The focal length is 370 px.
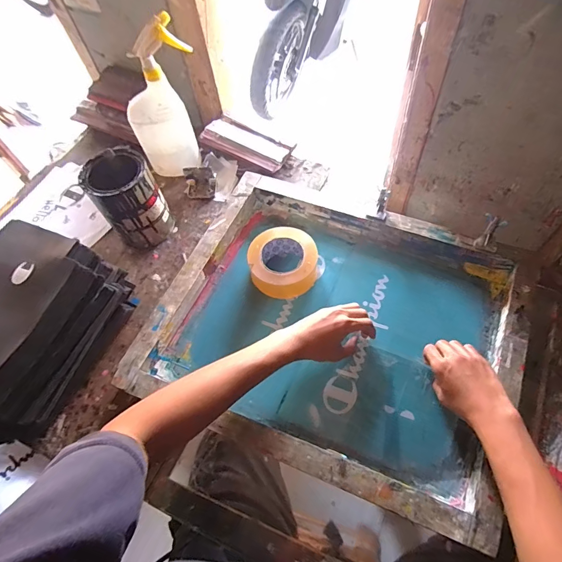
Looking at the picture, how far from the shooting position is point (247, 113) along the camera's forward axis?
1.76 meters

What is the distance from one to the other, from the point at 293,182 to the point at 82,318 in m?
0.47

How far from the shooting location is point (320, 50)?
6.085 feet

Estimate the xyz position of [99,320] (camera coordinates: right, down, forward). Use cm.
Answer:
(-27.6, 6.4, 58.0)

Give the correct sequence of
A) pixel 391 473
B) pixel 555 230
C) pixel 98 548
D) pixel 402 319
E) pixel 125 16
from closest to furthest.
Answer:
1. pixel 98 548
2. pixel 391 473
3. pixel 402 319
4. pixel 555 230
5. pixel 125 16

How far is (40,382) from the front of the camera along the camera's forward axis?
52.4 cm

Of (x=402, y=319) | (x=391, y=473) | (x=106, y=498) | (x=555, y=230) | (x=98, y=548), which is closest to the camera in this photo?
(x=98, y=548)

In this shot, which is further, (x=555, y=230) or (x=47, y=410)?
(x=555, y=230)

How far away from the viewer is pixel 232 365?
474mm

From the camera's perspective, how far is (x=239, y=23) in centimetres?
158.6

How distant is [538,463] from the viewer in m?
0.36

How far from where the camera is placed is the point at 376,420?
1.728 feet

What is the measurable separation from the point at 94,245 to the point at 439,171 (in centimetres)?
69.4

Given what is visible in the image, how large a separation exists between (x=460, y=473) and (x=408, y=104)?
59.5 centimetres

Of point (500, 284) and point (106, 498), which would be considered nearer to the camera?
point (106, 498)

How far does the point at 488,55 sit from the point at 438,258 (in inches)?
12.16

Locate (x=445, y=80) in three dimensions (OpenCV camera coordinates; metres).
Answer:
(0.261, -0.313, 0.582)

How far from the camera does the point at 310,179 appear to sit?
0.80 m

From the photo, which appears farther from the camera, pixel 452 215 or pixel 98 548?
pixel 452 215

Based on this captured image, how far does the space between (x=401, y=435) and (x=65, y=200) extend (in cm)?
80.9

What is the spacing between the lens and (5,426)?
0.50m

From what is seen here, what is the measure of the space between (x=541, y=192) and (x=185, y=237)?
67.2 centimetres

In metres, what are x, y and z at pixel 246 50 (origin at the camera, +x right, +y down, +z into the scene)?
(-0.139, -0.970, 1.648)
